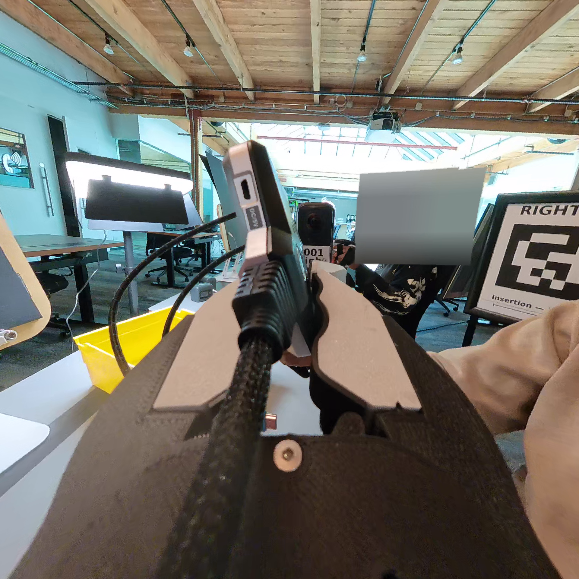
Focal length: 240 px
Depth reading at point column 533, row 400?
[1] 30.3 centimeters
[2] 13.8 centimeters
[3] 146.4 centimeters
[4] 66.6 centimeters
Answer: 1
Find the distance between point column 30, row 6 and the camera.
[1] 575.3 centimeters
[2] 171.7 centimeters
[3] 314.3 centimeters
Answer: 3
Based on this photo, what's the distance between point column 72, row 217 and point column 30, row 6?
[1] 276.9 centimeters
[2] 770.9 centimeters
[3] 462.0 centimeters
Answer: 1
